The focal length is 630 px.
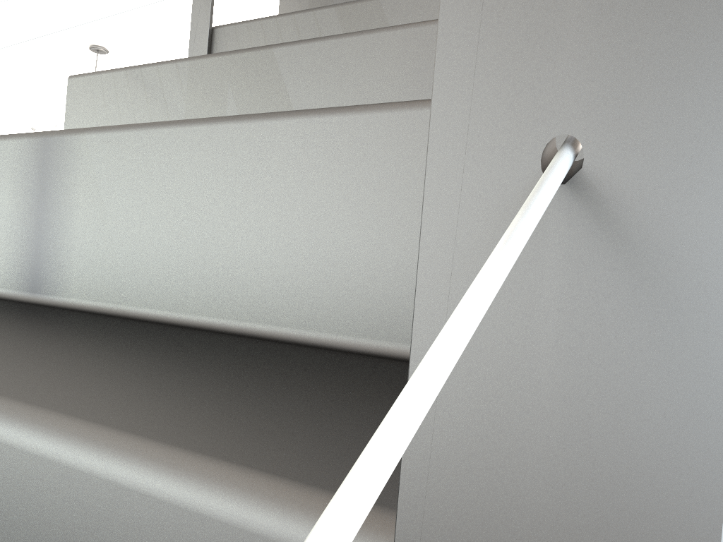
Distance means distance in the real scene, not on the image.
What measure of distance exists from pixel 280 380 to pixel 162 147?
31 centimetres

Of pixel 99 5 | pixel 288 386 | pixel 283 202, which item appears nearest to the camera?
pixel 288 386

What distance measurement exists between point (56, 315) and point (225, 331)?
139 mm

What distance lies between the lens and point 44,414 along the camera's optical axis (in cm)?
19

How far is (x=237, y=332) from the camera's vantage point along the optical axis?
1.50 ft

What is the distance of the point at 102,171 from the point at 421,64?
1.13 feet

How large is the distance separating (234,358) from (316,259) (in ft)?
0.39

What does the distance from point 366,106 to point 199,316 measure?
20 centimetres

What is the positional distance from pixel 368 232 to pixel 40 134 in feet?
1.25

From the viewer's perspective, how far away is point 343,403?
0.78 feet

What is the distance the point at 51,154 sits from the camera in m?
0.59

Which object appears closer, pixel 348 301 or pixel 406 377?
pixel 406 377

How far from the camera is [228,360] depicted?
1.06 feet

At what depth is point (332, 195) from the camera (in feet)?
1.39

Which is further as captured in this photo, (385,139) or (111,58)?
(111,58)

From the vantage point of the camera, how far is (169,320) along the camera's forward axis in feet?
1.63

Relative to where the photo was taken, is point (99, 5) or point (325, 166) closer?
point (325, 166)

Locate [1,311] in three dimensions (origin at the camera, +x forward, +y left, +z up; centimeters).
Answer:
(49, 28, -2)

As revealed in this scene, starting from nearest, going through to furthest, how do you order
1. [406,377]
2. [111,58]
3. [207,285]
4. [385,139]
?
[406,377], [385,139], [207,285], [111,58]

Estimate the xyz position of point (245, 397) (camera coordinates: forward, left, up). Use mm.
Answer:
(233, 43, -41)

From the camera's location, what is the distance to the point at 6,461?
0.60ft

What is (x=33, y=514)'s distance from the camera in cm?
18

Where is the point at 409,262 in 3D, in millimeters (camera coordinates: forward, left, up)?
(395, -30, 15)
